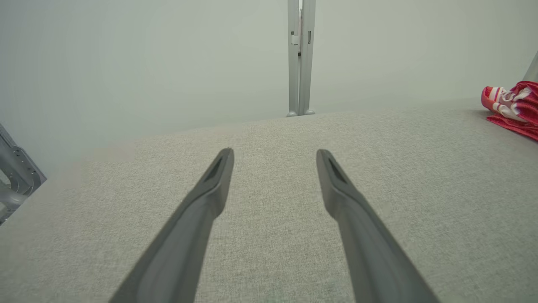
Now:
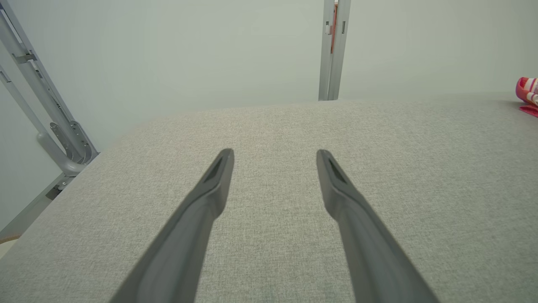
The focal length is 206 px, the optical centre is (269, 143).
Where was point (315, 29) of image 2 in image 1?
[280, 40]
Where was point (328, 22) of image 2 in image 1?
[293, 33]
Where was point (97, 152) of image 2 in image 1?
[45, 179]
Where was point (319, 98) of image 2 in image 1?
[289, 110]
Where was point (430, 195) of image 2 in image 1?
[406, 237]
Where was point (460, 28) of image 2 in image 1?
[422, 36]
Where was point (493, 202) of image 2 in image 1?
[474, 240]
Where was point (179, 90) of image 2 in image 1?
[136, 107]
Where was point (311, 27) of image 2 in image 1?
[276, 37]
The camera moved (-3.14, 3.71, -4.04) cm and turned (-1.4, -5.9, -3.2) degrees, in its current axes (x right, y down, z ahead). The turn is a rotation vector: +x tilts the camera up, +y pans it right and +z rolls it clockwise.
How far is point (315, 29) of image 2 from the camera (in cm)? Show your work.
Same point in image 1: (280, 40)
Lens distortion: small
With the camera's turn undone = (280, 40) rotated by (1.4, 5.9, 3.2) degrees = (308, 34)
Parallax in x = 308 - 315 = -7 px, too small to triangulate
Estimated depth ~ 64.9 cm
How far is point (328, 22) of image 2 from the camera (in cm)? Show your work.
Same point in image 1: (293, 33)
Lens distortion: small
With the camera's turn undone = (293, 33) rotated by (1.4, 5.9, 3.2) degrees = (322, 26)
Parallax in x = 322 - 328 = -6 px, too small to triangulate
Estimated depth ~ 63.9 cm
